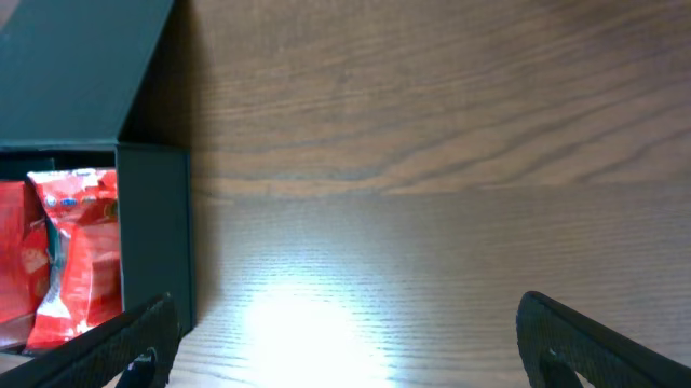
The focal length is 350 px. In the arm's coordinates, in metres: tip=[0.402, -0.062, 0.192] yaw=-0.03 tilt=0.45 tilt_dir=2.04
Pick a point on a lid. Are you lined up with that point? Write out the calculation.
Lid: pixel (78, 43)
Going straight down, the gripper lands at: (397, 225)
Gap right in the picture ≈ -0.290 m
Gap up in the picture ≈ 0.160 m
Picture right, in the arm's axes = (cos(yaw), sin(yaw)) = (cos(-0.03), sin(-0.03)) = (1.000, -0.030)
Picture up, in the arm's axes = (-sin(yaw), cos(yaw)) = (0.030, 1.000)
Move = gap right · picture right + gap up · picture up = -0.290 · (1.000, -0.030) + 0.160 · (0.030, 1.000) = (-0.285, 0.169) m
Target = tip + move = (0.402, -0.062) + (-0.285, 0.169) = (0.117, 0.107) m
Length of the move = √((-0.285)² + 0.169²) = 0.331 m
Lined up (within 0.02 m)? 0.331 ≥ 0.02, so no
